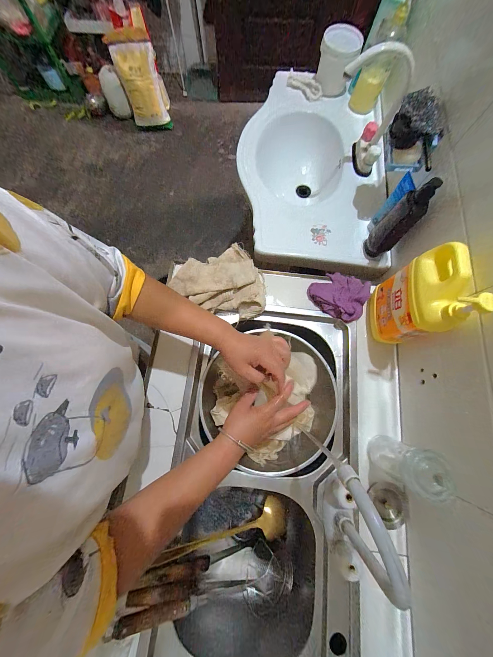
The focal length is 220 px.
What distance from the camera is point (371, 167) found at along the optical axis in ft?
2.251

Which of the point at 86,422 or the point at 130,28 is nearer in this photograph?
the point at 86,422

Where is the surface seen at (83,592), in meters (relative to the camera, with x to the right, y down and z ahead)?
(-0.160, 0.259, 0.217)

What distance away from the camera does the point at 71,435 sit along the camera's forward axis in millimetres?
214

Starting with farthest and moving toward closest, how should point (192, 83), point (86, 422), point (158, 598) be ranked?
point (192, 83)
point (158, 598)
point (86, 422)

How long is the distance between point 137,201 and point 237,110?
119.6 cm

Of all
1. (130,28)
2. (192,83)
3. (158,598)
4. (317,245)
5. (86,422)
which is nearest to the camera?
(86,422)

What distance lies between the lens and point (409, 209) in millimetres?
495

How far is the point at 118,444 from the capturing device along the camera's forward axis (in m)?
0.277

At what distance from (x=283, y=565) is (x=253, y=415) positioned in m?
0.425

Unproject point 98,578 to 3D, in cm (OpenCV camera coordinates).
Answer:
(-15.4, 26.1, 23.0)

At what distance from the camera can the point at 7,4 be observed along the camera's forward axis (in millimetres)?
1354

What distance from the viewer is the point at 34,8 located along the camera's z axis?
1.474 metres

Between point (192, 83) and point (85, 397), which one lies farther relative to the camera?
point (192, 83)

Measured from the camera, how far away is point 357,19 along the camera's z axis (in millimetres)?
738

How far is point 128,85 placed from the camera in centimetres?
162.1

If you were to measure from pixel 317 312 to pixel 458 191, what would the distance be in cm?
41.2

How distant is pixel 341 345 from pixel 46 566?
0.585m

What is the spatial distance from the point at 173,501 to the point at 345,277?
59.7cm

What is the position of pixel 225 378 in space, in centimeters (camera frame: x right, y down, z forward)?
(-5.7, 13.8, 61.5)

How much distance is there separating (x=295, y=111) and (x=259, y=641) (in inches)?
56.84

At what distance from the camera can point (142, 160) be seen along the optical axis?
1.928 metres

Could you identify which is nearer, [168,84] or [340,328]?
[340,328]
